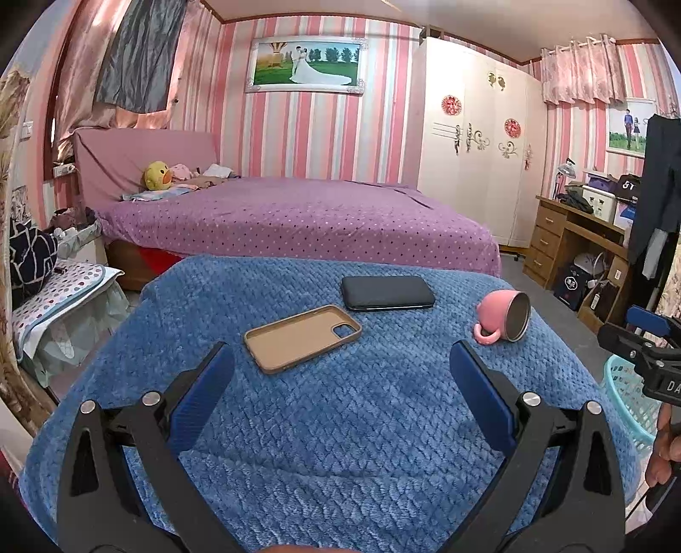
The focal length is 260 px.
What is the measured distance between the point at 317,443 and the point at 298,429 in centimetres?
2.3

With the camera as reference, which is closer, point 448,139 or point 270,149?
point 448,139

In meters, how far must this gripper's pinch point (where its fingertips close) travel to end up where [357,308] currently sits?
0.27

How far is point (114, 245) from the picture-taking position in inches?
39.06

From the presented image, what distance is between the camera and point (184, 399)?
0.07 metres

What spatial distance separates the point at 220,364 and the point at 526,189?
10.190ft

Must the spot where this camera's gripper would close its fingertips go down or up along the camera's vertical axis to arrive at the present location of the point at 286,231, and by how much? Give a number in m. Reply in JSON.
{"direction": "up", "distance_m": 0.189}

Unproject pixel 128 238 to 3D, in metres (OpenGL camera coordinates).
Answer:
(-1.034, 0.161, -0.970)

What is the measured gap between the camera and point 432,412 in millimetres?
231

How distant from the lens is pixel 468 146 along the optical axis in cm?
209.6

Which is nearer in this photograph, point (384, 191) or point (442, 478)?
point (442, 478)

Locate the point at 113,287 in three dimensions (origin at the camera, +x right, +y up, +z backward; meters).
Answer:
(-0.626, -0.047, -0.526)

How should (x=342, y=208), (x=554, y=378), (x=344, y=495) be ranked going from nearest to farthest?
(x=344, y=495)
(x=554, y=378)
(x=342, y=208)

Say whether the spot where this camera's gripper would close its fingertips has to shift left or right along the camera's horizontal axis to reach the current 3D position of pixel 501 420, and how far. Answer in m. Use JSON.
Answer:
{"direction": "right", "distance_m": 0.050}

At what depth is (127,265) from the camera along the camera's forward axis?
3.392 ft

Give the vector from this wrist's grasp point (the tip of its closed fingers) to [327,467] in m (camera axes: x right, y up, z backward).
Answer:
(-0.010, -0.129, -0.045)

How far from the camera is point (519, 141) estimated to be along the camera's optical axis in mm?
2031

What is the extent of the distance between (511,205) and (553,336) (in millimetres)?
2574

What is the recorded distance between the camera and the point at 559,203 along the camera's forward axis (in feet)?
5.03

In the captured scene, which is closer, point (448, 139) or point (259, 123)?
point (448, 139)

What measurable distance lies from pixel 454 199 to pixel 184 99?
284.9 cm

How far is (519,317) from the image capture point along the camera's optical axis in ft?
1.15

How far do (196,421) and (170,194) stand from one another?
1766 mm

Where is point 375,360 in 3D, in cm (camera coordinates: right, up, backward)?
(4.3, -10.9, -30.4)

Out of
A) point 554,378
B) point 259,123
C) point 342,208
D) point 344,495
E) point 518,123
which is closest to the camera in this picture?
point 344,495

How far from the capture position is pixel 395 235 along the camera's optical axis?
40.56 inches

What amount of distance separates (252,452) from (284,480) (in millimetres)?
41
